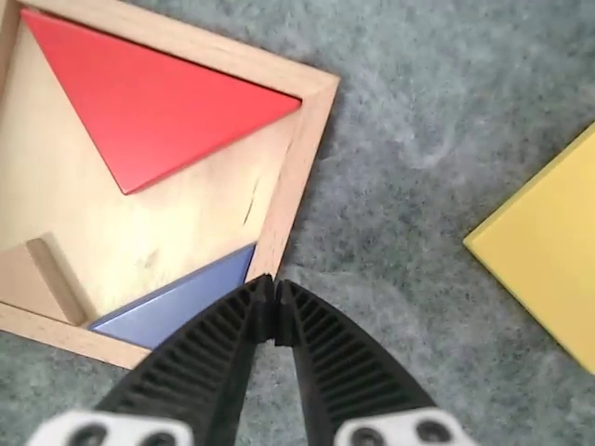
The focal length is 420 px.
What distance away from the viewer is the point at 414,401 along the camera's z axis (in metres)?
0.083

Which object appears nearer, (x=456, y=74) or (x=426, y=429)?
(x=426, y=429)

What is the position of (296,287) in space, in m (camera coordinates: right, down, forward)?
(-0.003, 0.019, 0.125)

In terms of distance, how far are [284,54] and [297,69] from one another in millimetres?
11

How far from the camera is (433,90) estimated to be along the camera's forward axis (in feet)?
0.495

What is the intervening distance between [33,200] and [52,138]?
24 mm

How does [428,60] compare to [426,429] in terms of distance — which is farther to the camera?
[428,60]

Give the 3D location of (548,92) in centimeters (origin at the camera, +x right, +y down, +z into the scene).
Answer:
(8.7, -4.7, 15.1)

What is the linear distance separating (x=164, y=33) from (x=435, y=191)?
0.110 m

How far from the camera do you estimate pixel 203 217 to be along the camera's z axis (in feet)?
0.510

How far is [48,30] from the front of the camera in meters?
0.141

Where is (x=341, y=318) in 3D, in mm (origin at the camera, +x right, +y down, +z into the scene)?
(9, 25, 110)

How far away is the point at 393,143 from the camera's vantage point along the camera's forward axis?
0.153 metres

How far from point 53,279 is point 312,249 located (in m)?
0.097

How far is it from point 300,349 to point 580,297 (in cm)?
11.3

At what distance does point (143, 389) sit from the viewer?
3.27 inches

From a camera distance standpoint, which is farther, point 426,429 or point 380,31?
point 380,31

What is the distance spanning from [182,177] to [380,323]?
9.3cm

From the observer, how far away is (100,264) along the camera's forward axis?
158 millimetres

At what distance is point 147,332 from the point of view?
0.517 ft

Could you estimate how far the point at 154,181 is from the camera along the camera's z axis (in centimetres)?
14.9
